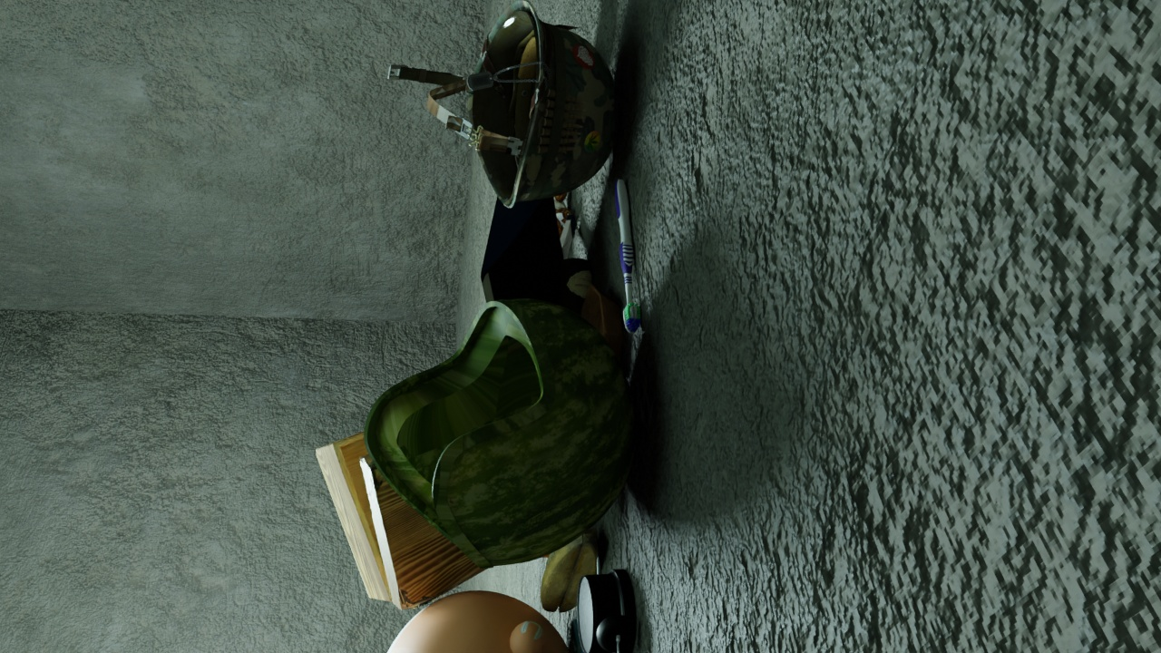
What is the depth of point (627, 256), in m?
0.87
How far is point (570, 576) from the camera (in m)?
1.00
